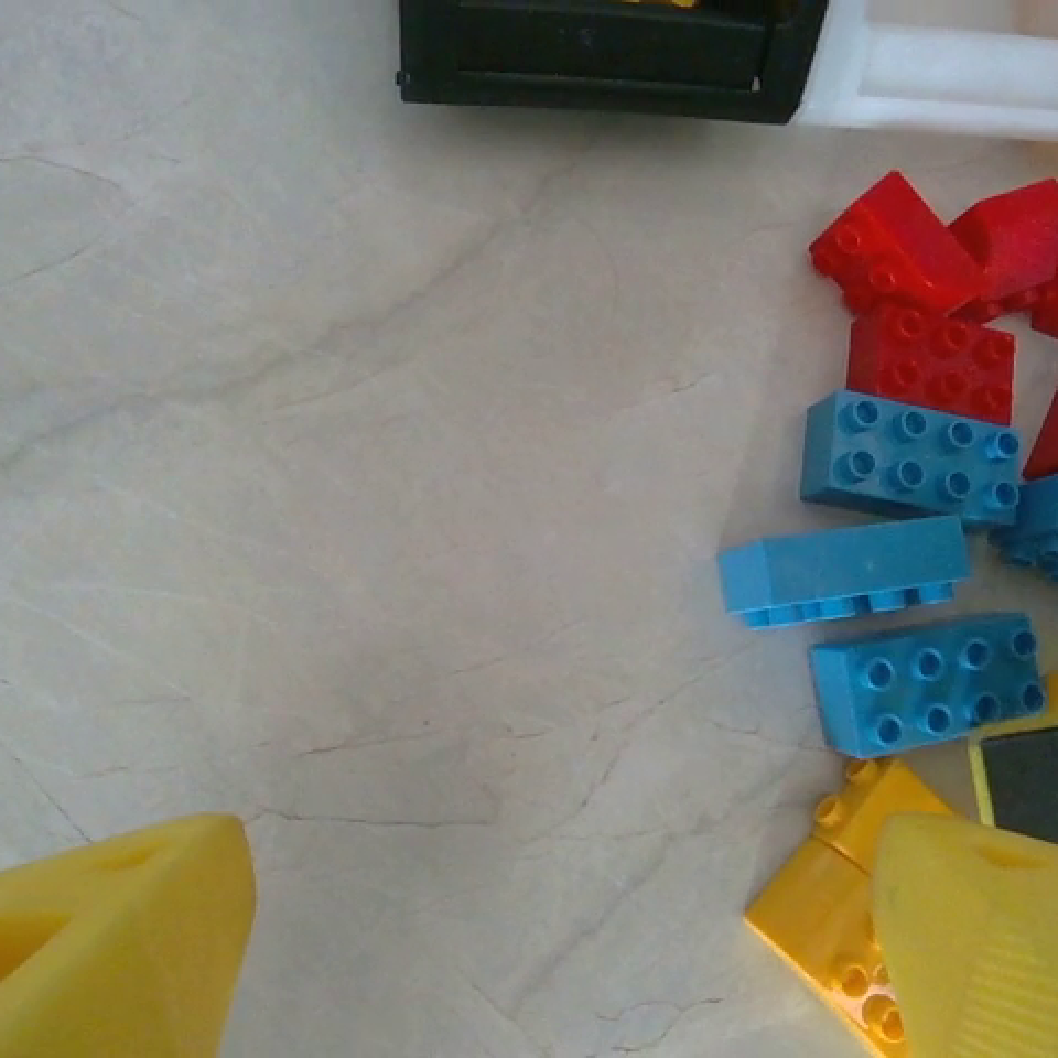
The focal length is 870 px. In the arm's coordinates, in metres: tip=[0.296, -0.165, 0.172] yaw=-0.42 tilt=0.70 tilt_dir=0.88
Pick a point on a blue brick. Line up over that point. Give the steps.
Blue brick: pixel (909, 688)
Where the gripper would land: (440, 774)
Offset right in the picture ≈ 0.130 m
Offset up in the picture ≈ 0.022 m
Picture right, in the arm's axes = (cos(yaw), sin(yaw)) = (cos(-0.42), sin(-0.42)) = (0.913, -0.408)
Picture up, in the arm's axes = (-sin(yaw), cos(yaw)) = (0.408, 0.913)
Move = offset right · picture right + offset up · picture up = 0.130 · (0.913, -0.408) + 0.022 · (0.408, 0.913) = (0.128, -0.033) m
New position = tip + move = (0.296, -0.165) + (0.128, -0.033) = (0.424, -0.198) m
Distance to move = √(0.128² + (-0.033)²) = 0.132 m
Lined up before moving (within 0.02 m)? 0.132 ≥ 0.02, so no
